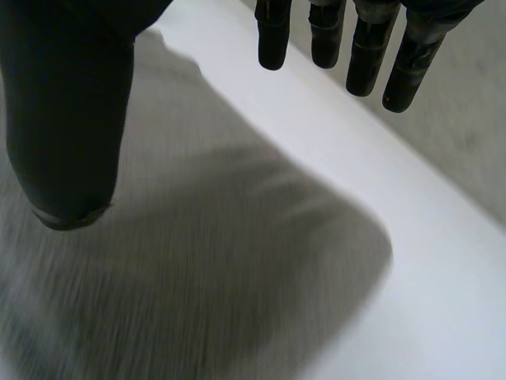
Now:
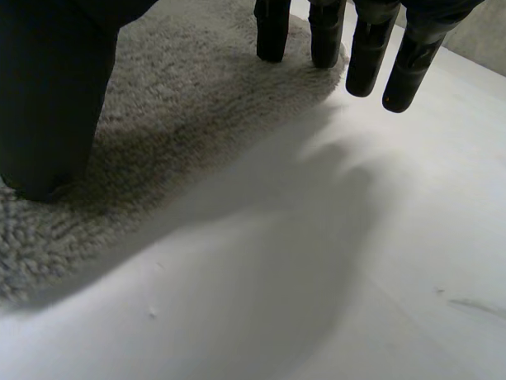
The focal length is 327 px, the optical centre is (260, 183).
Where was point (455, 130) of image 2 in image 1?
[329, 180]
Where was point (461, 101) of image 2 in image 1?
[348, 158]
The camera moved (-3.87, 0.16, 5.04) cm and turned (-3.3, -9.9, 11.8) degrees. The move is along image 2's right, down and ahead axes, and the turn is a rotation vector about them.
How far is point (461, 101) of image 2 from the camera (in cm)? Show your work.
Same point in image 1: (348, 158)
Lens distortion: small
With the camera's turn undone = (348, 158) rotated by (3.3, 9.9, -11.8) degrees = (403, 112)
Parallax in x = 403 - 461 = -58 px
Pixels from centre = 403 - 260 = 143 px
Depth = (focal length · move right - pixels from centre · move ahead) / parallax = (327 · (-3.87) - 143 · 5.04) / (-58) = (-1265.49 - 720.72) / (-58) = -1986.21 / (-58) = 34.2 cm
